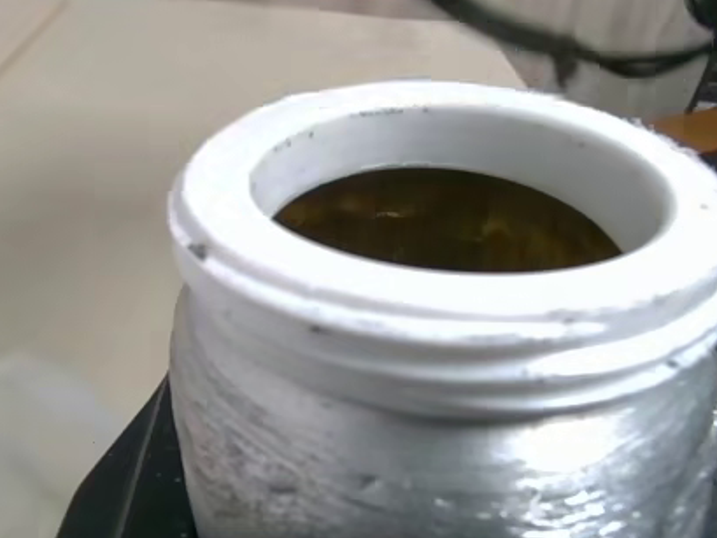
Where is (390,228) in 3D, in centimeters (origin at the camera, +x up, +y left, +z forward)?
(0.4, -0.3, 7.3)

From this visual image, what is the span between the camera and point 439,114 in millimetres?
67

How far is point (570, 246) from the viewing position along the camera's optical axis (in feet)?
0.228

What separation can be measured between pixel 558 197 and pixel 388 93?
1.9cm

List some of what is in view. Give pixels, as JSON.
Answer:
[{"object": "jar", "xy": [451, 463]}]

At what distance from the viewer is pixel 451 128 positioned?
68 millimetres

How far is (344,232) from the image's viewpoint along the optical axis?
72 mm

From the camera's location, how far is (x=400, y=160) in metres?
0.069

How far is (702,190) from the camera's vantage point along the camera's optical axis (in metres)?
0.060

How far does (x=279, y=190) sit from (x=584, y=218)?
0.095 ft

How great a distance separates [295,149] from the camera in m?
0.062

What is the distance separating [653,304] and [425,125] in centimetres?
2.7

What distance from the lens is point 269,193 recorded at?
0.201 feet

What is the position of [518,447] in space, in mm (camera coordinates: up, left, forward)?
(-14, -12, 52)

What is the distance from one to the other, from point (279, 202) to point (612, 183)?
0.099ft
